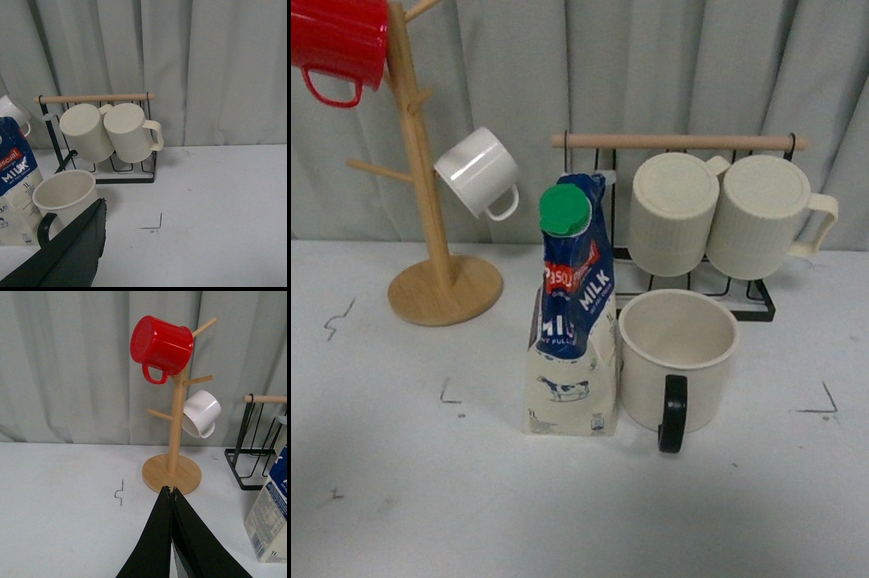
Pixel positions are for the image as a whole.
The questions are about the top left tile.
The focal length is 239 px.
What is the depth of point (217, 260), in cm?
35.5
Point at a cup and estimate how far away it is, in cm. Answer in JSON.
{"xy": [66, 195], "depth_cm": 42.1}
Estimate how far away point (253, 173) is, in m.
0.54
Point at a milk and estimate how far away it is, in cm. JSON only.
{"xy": [8, 179], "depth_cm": 32.8}
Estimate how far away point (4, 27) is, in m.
0.45
